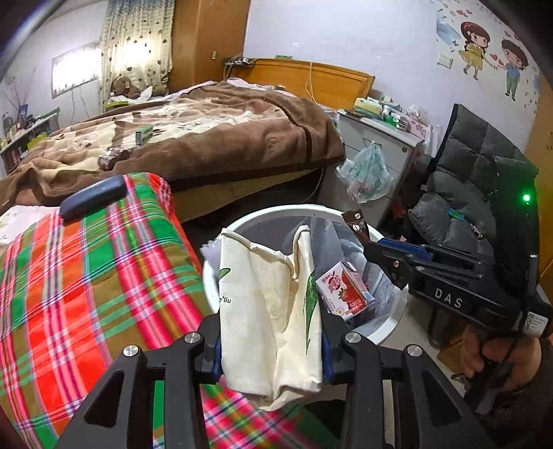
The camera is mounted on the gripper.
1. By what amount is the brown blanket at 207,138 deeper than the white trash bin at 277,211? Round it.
11 inches
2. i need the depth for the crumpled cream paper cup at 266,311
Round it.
4 inches
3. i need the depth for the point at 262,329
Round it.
3 inches
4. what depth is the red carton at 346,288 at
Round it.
10 inches
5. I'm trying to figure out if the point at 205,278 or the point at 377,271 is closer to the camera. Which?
The point at 205,278
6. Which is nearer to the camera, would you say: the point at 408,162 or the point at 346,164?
The point at 408,162
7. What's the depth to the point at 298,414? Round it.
5 inches
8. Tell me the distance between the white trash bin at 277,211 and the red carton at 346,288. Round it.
6 inches
